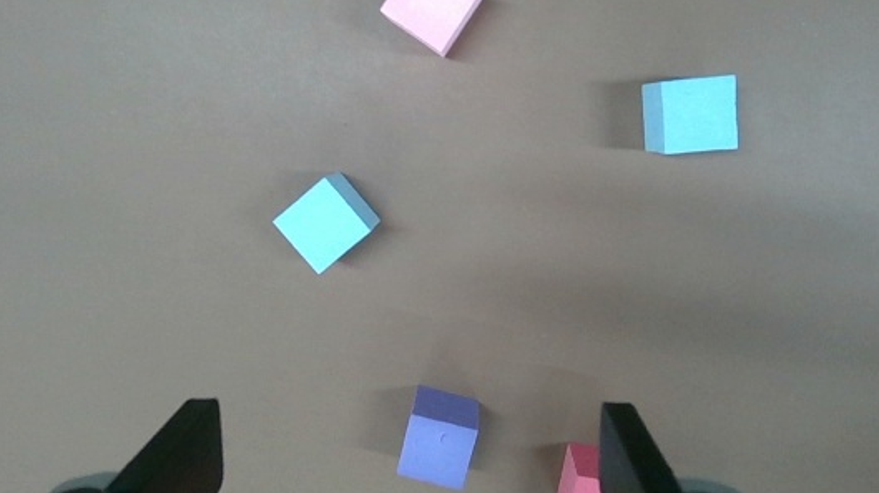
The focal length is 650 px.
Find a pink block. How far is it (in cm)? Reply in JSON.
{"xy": [432, 2], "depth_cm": 52.0}
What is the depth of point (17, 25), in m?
0.59
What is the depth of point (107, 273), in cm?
62.1
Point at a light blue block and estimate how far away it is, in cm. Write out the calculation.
Location: (329, 218)
Endpoints: (304, 194), (350, 249)
Size in pixels = √((350 − 304)² + (249 − 194)²) = 72 px
Real size ≈ 6.0 cm
Distance = focal length × real size / size in pixels = 650 × 6.0 / 72 = 54.2 cm
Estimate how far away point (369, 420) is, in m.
0.63
